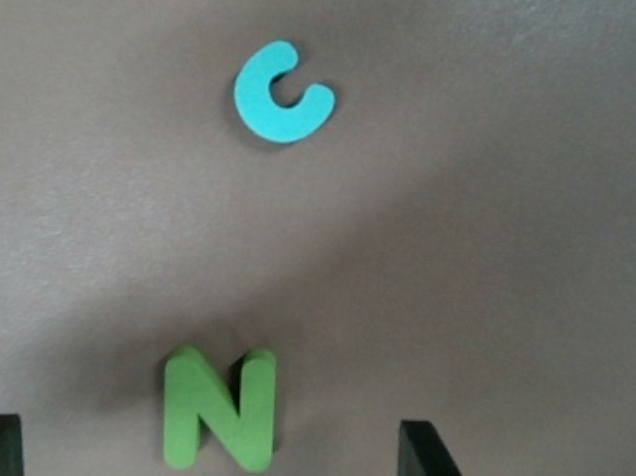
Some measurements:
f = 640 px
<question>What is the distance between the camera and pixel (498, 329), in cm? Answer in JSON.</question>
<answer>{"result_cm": 18.3}</answer>
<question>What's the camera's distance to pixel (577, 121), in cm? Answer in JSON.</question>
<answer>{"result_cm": 17.7}</answer>
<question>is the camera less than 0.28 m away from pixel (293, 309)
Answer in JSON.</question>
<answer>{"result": true}</answer>
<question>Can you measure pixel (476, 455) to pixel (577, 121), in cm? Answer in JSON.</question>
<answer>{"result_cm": 9.6}</answer>
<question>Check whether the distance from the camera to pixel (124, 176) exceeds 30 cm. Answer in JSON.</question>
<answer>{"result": false}</answer>
